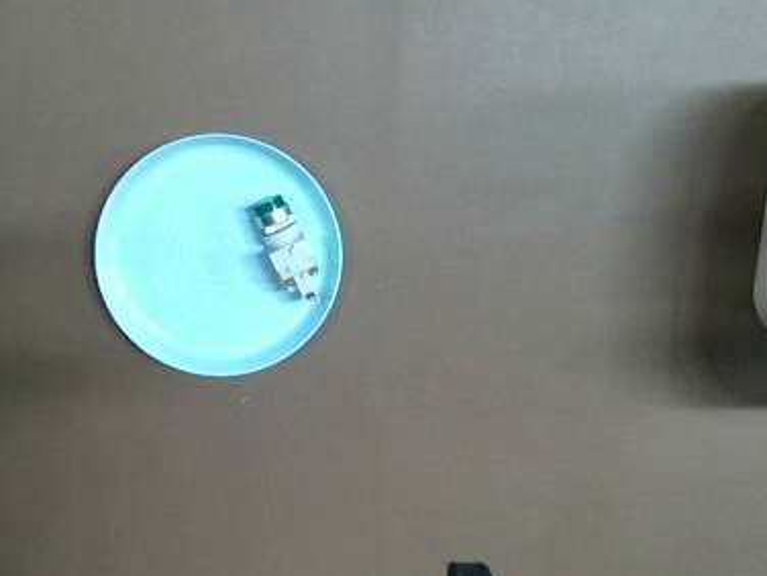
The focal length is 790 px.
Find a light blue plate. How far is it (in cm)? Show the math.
Location: (190, 286)
Endpoints: (94, 255), (341, 255)
Apparent size = 341 - 94 = 247 px
Actual size ~ 18.5 cm
Depth = focal length * actual size / apparent size = 790 * 18.5 / 247 = 59.2 cm
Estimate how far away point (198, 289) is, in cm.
60.8
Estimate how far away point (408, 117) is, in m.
0.582
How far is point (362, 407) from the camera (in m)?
0.636
